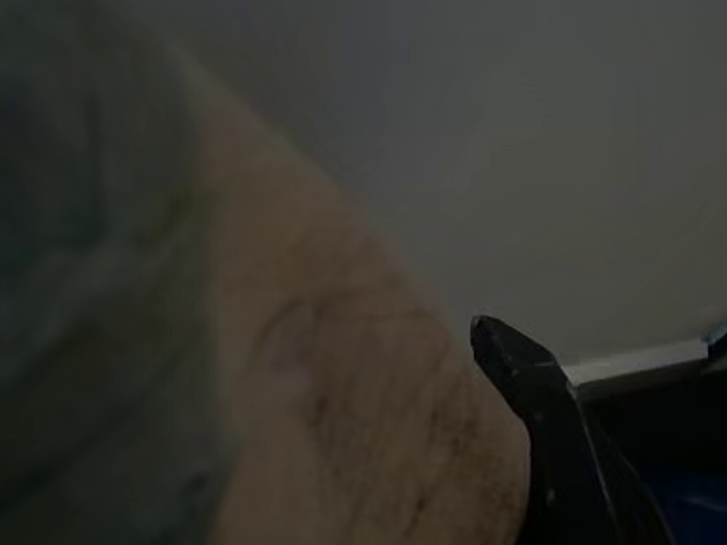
depth to pixel (593, 249):
17.5 inches
pixel (559, 396) depth (from camera):
3.0 inches
distance from camera to pixel (199, 485):
2.6 inches
pixel (176, 527) z distance from camera:
2.6 inches
pixel (95, 312) range from camera:
2.9 inches
pixel (36, 293) z distance from camera:
3.0 inches
pixel (159, 251) range from camera:
3.0 inches
